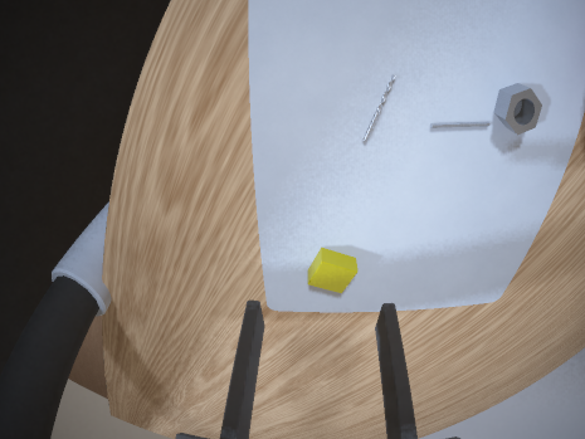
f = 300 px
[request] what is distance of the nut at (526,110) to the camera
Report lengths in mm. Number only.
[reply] 161
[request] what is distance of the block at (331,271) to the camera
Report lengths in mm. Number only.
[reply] 246
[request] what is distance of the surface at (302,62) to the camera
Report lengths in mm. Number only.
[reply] 168
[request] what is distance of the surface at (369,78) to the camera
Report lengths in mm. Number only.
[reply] 171
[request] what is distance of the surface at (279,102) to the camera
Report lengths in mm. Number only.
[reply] 185
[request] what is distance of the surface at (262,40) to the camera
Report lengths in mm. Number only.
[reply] 161
